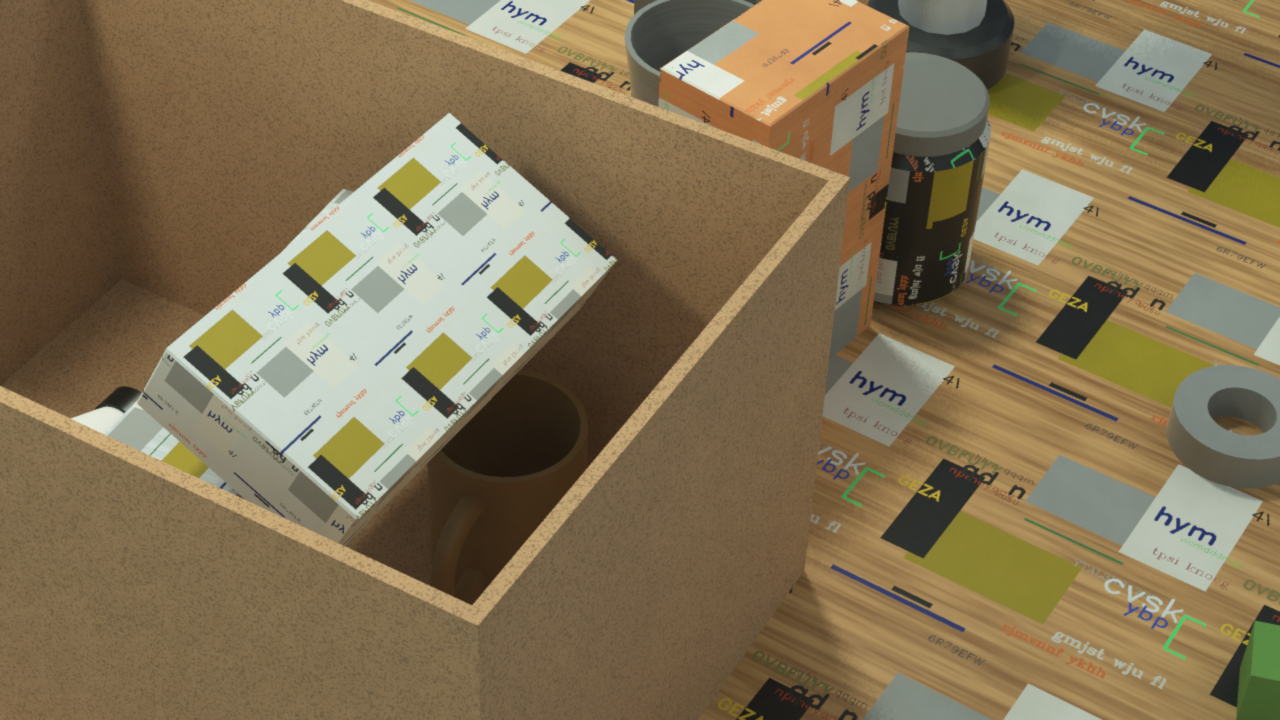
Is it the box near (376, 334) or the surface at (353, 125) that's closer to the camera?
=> The closer one is the box near (376, 334).
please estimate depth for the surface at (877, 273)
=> I'd say 116 cm.
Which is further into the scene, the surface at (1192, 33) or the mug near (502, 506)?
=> The surface at (1192, 33), I'd say.
